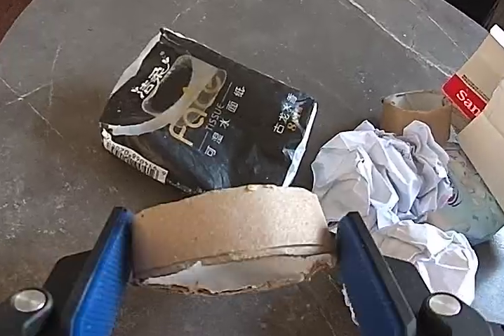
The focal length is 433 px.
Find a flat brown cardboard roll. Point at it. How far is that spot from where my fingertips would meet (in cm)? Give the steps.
Where the fingertips would meet: at (234, 220), depth ≈ 13.1 cm
Flat brown cardboard roll: at (231, 231), depth ≈ 9.9 cm
Ahead = object depth − fingertip depth = 9.9 − 13.1 = -3.2 cm
Right of the fingertips ≈ -0.1 cm
Down from the fingertips ≈ -0.6 cm
Straight-line distance = √(ahead² + right² + down²) = √((-3.2)² + (-0.1)² + (-0.6)²) = 3.3 cm
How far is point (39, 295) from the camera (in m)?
0.07
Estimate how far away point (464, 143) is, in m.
0.20
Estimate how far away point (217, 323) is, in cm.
13.3
